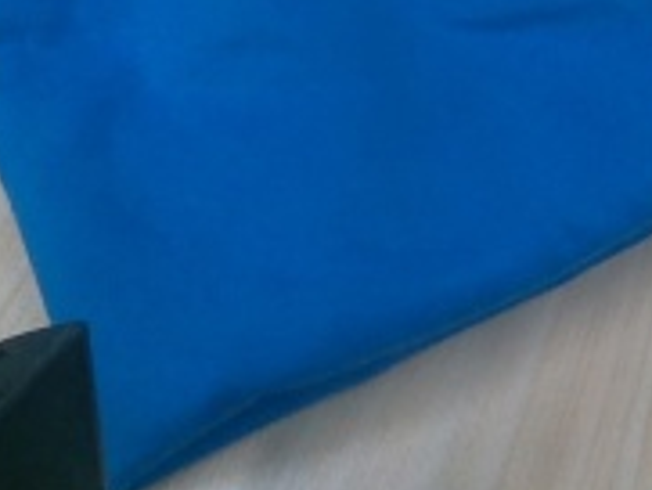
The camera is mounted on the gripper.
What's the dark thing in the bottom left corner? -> Probably a gripper finger
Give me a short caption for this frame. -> Blue fabric on a pale wood-look surface
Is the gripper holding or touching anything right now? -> It isn't visibly gripping anything, but the dark finger overlaps the blue fabric's edge and may be touching it.
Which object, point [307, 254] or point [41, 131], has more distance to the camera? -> point [41, 131]
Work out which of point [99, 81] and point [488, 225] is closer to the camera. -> point [488, 225]
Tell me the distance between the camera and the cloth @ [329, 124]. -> 16.1 centimetres
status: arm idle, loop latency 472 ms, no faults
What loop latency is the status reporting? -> 472 ms
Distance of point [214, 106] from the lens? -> 16.6 centimetres
